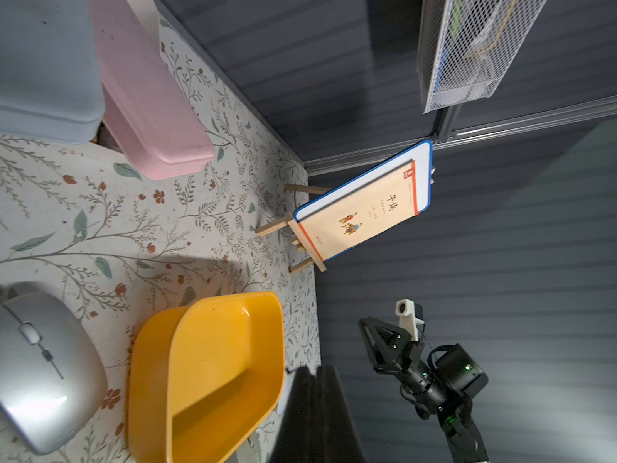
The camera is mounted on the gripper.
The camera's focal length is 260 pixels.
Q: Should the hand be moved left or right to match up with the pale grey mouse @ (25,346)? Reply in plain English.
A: Left, that's it.
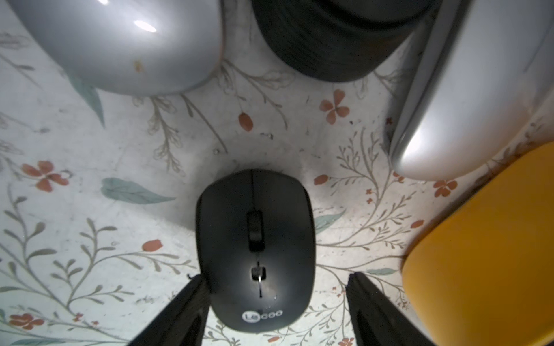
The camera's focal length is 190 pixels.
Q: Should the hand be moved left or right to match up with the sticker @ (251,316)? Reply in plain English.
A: Left, that's it.
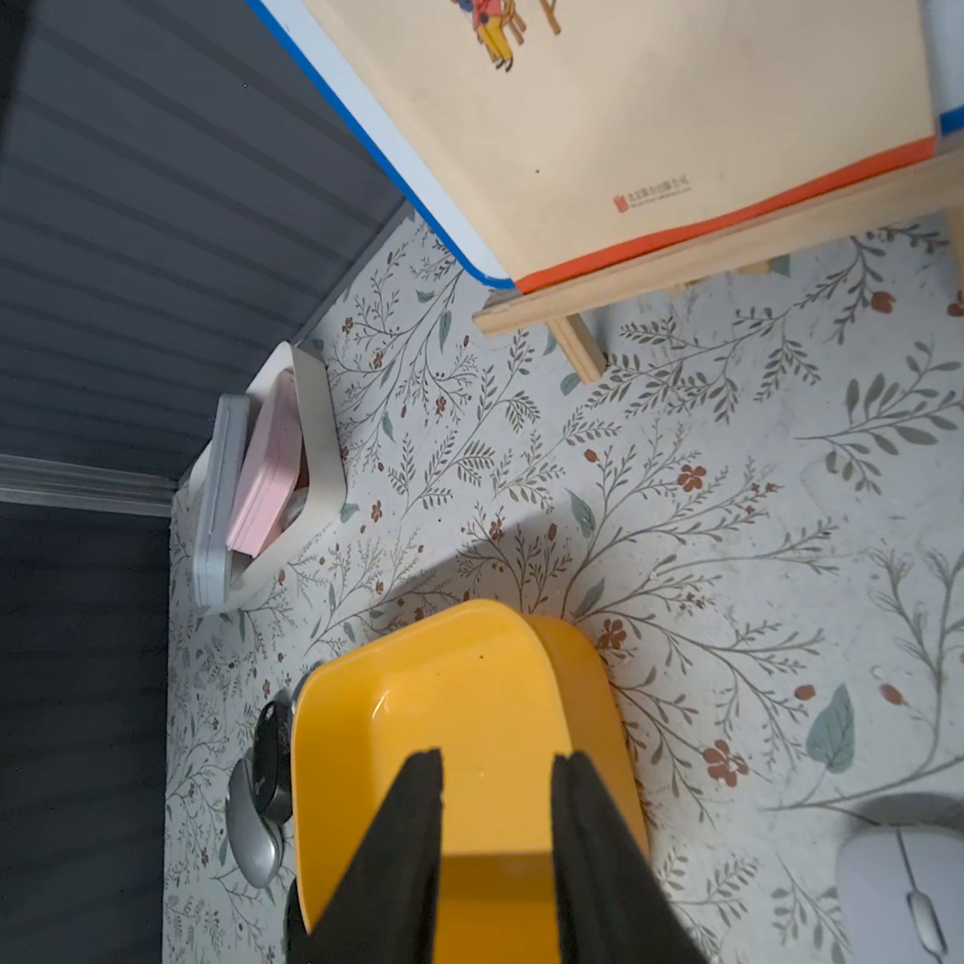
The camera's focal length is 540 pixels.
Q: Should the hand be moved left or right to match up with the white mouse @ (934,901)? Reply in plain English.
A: Right, that's it.
